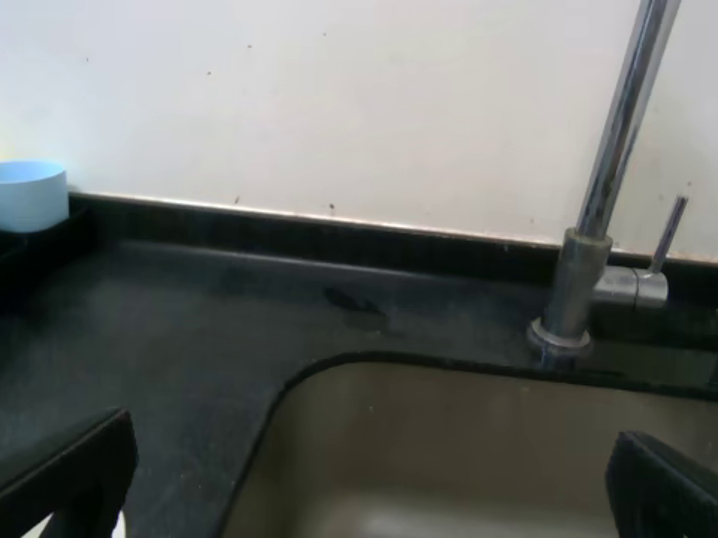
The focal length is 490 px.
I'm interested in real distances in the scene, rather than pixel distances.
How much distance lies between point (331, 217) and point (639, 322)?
32.5 centimetres

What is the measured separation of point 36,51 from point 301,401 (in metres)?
0.430

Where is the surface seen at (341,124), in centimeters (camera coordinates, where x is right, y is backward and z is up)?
(-1.7, -48.2, 14.2)

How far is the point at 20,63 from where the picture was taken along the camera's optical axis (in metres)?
0.491

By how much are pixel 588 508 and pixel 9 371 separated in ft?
1.572

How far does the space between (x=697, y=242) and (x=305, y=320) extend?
0.415 m

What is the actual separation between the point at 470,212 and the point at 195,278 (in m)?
0.282

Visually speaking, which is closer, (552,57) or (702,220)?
(552,57)

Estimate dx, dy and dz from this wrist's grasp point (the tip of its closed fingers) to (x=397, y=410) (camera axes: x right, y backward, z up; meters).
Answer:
(0.029, -0.311, -0.089)

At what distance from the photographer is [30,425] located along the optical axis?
11.72 inches

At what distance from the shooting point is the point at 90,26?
469 millimetres

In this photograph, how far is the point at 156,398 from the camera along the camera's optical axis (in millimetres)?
323

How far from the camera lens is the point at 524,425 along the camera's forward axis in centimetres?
40.4

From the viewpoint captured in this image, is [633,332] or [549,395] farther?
[633,332]

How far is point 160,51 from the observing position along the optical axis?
471mm

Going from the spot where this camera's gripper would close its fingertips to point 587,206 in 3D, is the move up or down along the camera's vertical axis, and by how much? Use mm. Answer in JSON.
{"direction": "up", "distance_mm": 79}

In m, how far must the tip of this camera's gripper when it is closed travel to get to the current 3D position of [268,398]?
0.251

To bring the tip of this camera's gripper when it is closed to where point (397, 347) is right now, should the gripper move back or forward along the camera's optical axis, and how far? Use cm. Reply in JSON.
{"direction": "forward", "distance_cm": 30.4}

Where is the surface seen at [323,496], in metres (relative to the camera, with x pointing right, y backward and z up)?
(-0.030, -0.421, -0.198)

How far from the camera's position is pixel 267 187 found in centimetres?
51.7

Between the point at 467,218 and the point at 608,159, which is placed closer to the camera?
the point at 608,159

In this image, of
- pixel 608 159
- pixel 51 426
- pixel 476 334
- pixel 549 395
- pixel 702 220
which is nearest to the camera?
pixel 51 426

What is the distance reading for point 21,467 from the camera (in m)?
0.072

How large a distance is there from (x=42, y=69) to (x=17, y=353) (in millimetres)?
298

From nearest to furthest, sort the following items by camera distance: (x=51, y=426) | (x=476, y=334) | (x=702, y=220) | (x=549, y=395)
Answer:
(x=51, y=426), (x=549, y=395), (x=476, y=334), (x=702, y=220)

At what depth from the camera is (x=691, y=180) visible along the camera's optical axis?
474 mm

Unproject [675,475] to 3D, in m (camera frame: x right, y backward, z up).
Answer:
(0.050, -0.075, -0.033)
